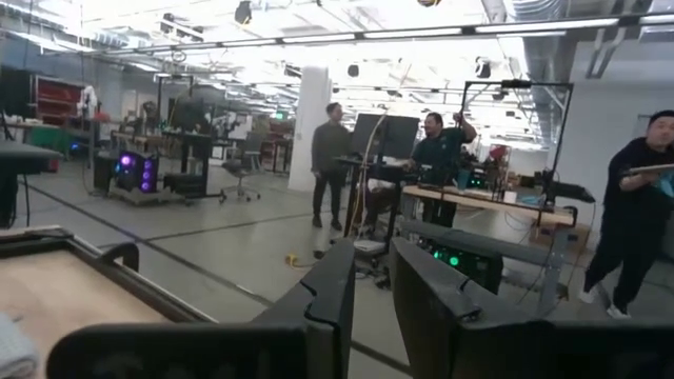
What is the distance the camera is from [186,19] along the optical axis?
17.228ft

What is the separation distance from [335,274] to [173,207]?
4.729 meters

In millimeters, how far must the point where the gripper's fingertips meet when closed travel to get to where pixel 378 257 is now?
3425

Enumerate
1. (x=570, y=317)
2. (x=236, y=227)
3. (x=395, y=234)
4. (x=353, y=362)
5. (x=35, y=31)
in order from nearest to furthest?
(x=353, y=362) → (x=570, y=317) → (x=395, y=234) → (x=236, y=227) → (x=35, y=31)

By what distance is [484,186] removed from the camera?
9.966ft

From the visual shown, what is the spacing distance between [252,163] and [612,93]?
211.95 inches

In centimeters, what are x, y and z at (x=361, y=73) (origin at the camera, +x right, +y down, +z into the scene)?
(37.9, -189.8, 547.4)

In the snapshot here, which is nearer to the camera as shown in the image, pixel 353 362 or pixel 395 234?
pixel 353 362

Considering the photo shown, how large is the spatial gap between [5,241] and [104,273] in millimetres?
217

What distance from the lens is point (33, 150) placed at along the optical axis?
963mm

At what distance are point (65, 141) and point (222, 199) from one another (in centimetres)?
246.2

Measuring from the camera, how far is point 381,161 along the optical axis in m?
3.212

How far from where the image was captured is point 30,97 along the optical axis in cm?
475.6

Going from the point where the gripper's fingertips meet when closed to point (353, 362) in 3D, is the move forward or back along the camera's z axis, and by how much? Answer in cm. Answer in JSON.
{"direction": "forward", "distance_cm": 171.6}

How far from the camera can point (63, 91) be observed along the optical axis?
493.5 centimetres

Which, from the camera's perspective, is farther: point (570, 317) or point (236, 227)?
point (236, 227)

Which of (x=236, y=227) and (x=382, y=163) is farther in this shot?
(x=236, y=227)

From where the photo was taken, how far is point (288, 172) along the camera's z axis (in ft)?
19.341

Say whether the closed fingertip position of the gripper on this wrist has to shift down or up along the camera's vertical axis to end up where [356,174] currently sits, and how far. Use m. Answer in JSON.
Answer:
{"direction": "up", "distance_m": 0.191}

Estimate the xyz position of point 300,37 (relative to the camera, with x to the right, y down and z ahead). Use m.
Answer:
(-0.544, -2.243, 4.955)

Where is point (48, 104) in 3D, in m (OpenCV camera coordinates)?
(-4.152, -1.249, 4.859)

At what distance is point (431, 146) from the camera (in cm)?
340.3

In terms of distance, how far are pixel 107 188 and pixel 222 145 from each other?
1.679 metres

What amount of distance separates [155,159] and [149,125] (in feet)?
3.121

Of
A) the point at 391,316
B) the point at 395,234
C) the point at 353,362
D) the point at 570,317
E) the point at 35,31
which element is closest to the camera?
the point at 353,362

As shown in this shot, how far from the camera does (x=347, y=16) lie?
4374 millimetres

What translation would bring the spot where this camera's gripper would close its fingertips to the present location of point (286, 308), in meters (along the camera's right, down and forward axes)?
(-0.020, 0.003, -0.045)
